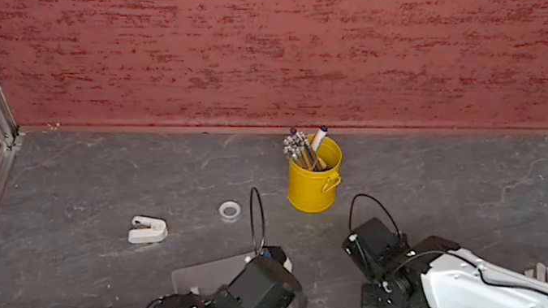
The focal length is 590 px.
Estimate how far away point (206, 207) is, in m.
1.108
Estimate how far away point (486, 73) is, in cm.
116.1
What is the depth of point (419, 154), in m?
1.201
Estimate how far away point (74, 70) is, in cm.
115.3
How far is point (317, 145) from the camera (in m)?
1.070
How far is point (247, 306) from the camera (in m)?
0.621
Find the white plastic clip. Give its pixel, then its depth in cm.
(144, 230), 105.4 cm
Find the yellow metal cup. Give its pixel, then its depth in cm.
(310, 189), 106.0 cm
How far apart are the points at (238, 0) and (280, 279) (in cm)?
58.4
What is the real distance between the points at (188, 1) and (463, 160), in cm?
62.4
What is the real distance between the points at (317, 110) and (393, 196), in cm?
24.8
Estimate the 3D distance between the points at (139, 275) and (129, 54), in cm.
41.9
